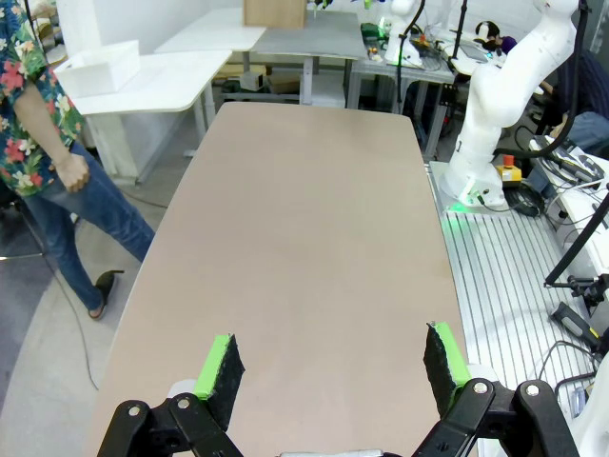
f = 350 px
For the point at (204, 354) versus the point at (452, 409), the deeper object is the point at (204, 354).
Comparing how far the point at (395, 310) and the point at (167, 63) are from the camera, the farther is the point at (167, 63).
From the lens, the point at (103, 144) is about 196 cm away.
